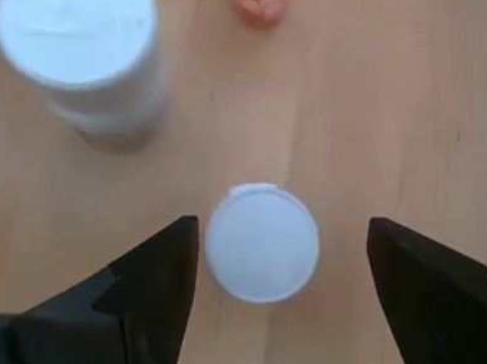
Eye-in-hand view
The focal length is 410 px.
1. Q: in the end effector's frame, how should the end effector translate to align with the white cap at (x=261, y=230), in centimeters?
0.7 cm left and 1.7 cm up, then it's aligned.
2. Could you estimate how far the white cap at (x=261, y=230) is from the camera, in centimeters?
It's about 8.2 cm away.
